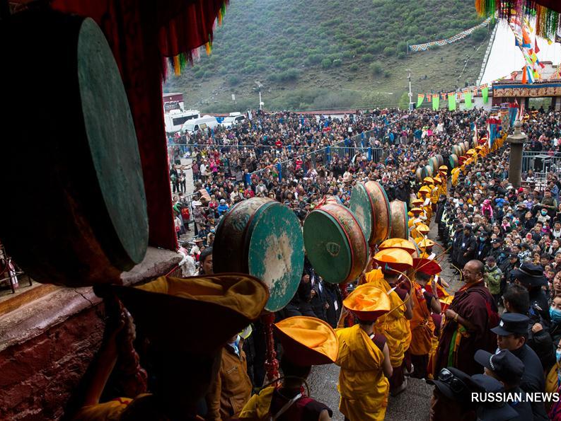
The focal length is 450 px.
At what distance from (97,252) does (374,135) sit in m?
29.7

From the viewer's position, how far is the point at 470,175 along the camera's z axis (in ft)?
52.7

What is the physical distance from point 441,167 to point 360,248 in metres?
12.9

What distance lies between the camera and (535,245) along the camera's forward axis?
8.68 m

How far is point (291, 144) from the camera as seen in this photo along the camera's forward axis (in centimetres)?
2890

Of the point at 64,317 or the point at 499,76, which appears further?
the point at 499,76

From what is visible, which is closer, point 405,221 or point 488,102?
point 405,221

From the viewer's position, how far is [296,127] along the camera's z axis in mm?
37492

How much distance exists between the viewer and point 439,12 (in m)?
74.4

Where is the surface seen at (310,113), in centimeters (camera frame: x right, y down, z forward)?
(362, -1181, 5501)

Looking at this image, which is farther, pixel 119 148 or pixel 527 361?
pixel 527 361

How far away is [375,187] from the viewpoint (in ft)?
17.2

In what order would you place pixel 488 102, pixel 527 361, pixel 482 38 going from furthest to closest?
pixel 482 38
pixel 488 102
pixel 527 361

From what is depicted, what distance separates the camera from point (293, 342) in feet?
9.20

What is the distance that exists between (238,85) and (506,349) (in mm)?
73302

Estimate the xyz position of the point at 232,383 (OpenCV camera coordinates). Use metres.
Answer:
(-0.37, 1.34, 3.48)

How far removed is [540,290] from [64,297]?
4742 mm

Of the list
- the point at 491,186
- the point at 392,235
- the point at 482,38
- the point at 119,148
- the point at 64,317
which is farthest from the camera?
the point at 482,38

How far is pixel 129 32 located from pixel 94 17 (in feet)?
0.91

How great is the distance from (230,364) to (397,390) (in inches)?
95.7

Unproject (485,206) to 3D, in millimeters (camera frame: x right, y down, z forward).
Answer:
(5473, -94, 12009)

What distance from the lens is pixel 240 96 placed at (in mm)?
69858

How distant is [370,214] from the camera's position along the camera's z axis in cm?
509
